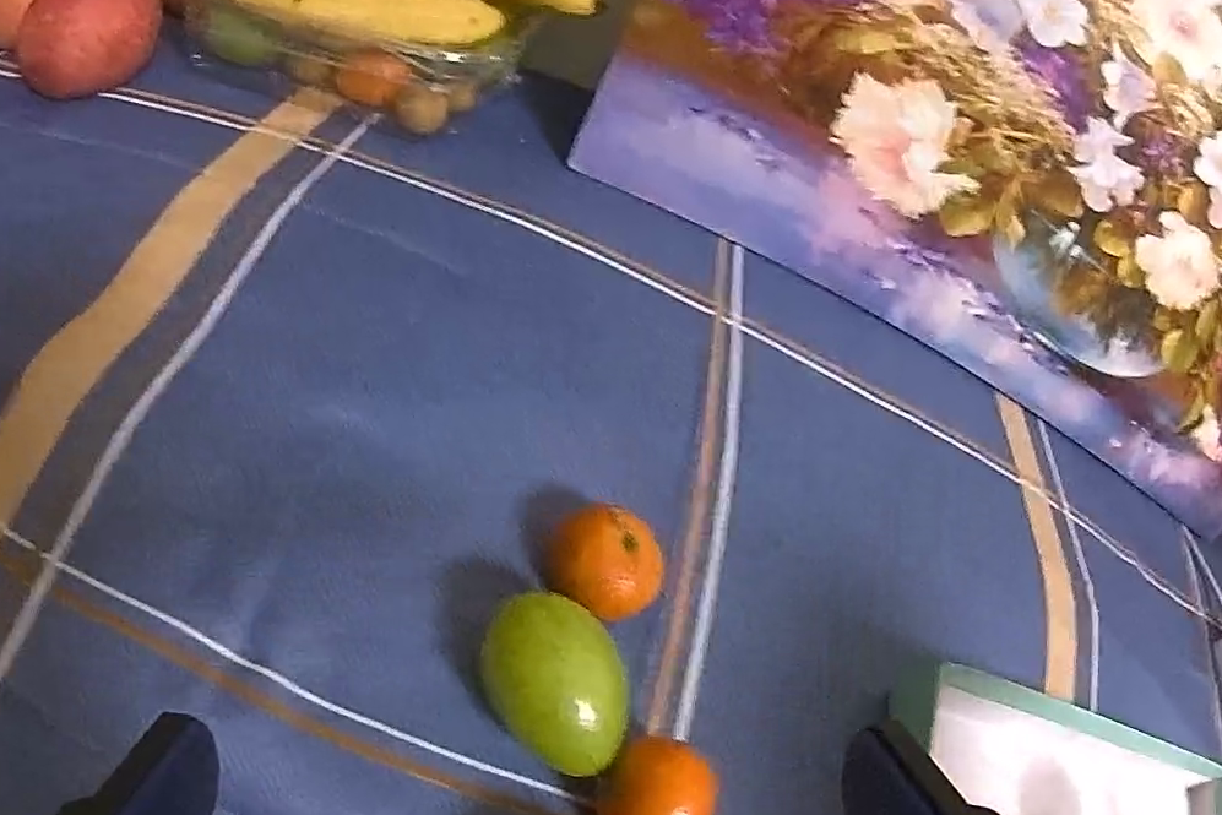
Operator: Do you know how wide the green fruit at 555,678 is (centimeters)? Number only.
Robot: 4.9
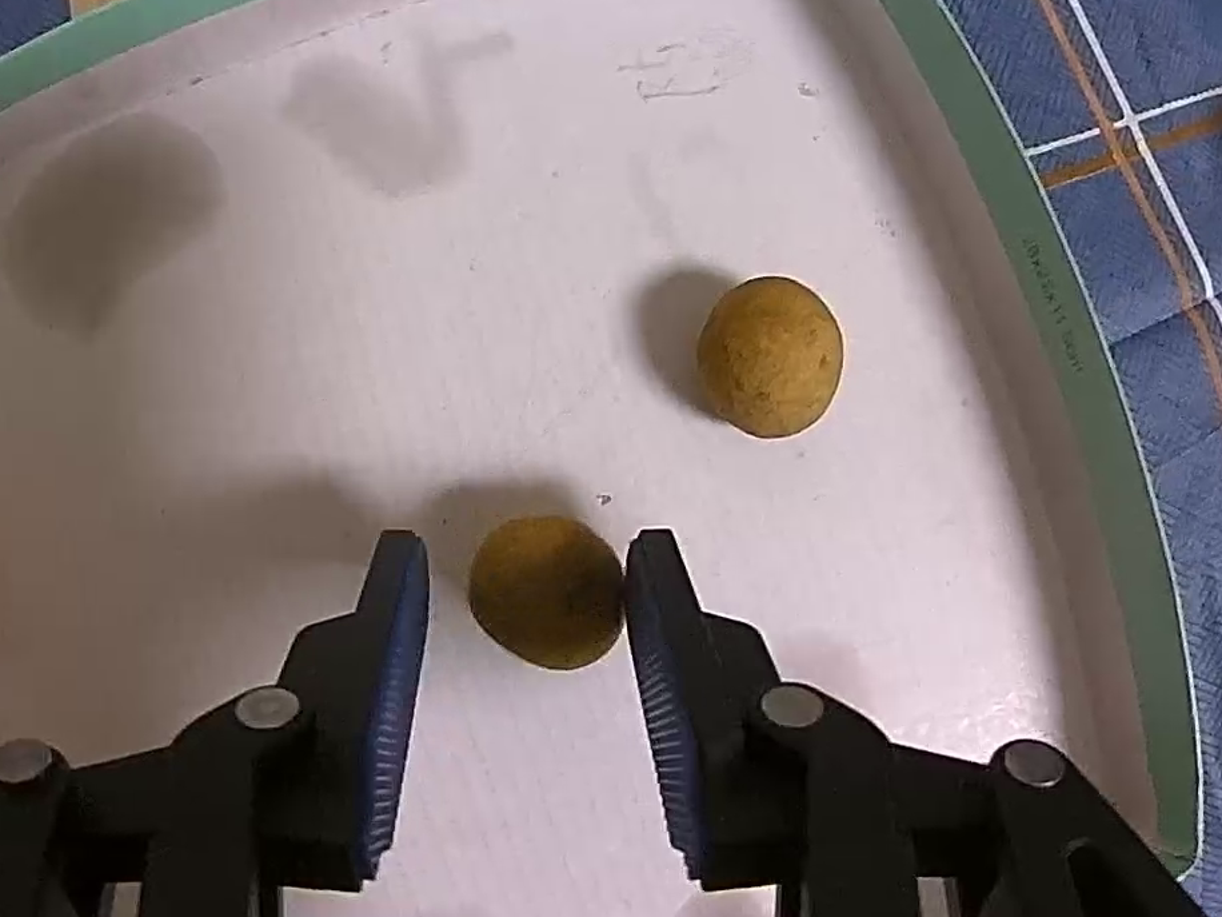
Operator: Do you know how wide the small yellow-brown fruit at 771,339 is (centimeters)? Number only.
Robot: 2.5
